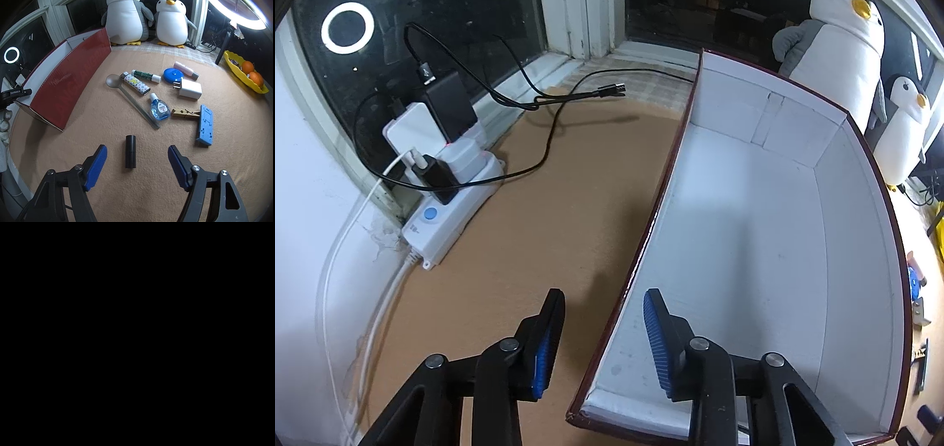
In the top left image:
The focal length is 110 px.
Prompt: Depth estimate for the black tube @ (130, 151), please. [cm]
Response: Around 15.5cm.

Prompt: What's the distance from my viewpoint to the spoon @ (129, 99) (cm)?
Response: Around 20.9cm.

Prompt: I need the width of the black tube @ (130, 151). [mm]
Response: Around 17mm.

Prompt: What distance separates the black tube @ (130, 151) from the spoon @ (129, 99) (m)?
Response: Around 0.105m.

